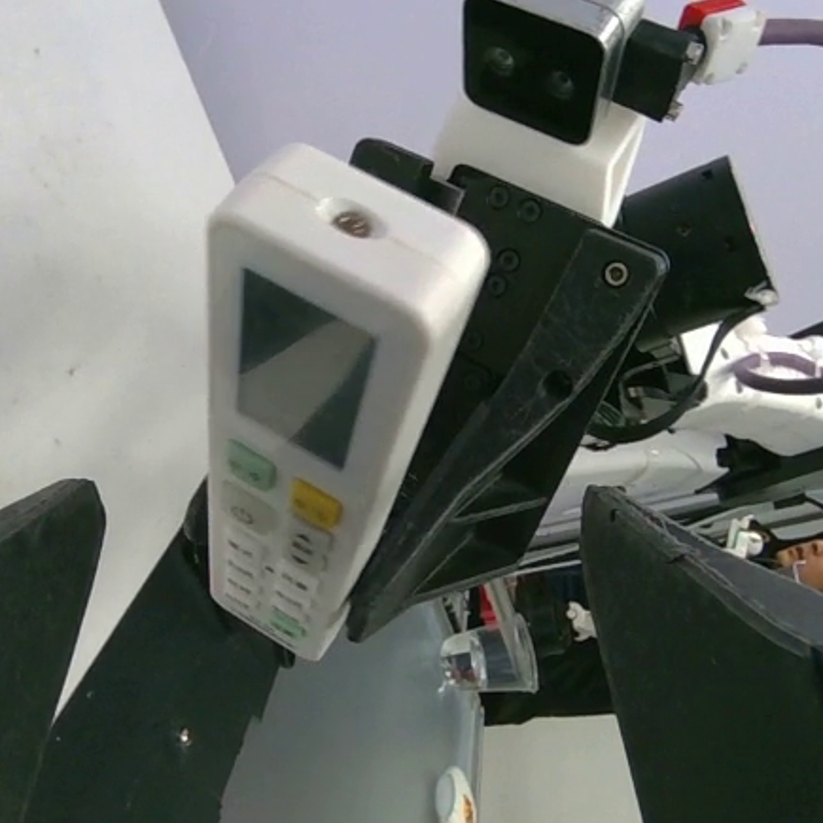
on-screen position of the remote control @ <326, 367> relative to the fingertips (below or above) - Above.
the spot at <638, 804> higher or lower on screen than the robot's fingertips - Lower.
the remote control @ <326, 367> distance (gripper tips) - 1.4 in.
